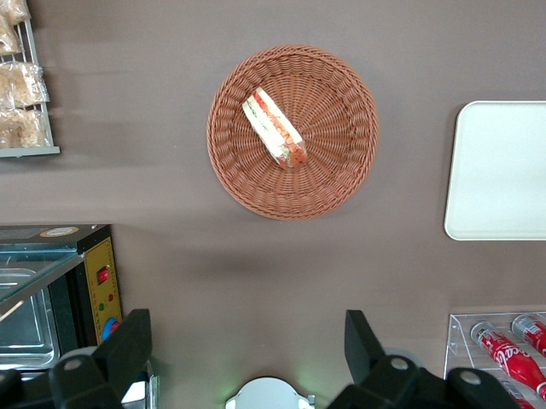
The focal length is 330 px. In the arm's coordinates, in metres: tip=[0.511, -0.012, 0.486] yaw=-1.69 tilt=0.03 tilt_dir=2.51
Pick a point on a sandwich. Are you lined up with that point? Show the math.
Sandwich: at (273, 128)
Going straight down, the gripper lands at: (271, 188)
Error right in the image ~ 0.006 m
Error up in the image ~ 0.106 m
Image right, in the arm's axes = (cos(yaw), sin(yaw)) = (cos(-1.69), sin(-1.69)) = (-0.119, -0.993)
Image up, in the arm's axes = (-sin(yaw), cos(yaw)) = (0.993, -0.119)
Move = error right * image right + error up * image up = 0.006 * (-0.119, -0.993) + 0.106 * (0.993, -0.119) = (0.105, -0.019) m
Goal = tip + move = (0.511, -0.012) + (0.105, -0.019) = (0.616, -0.031) m
Distance to move = sqrt(0.105**2 + (-0.019)**2) = 0.107 m
Lined up (within 0.02 m)? 0.107 >= 0.02, so no
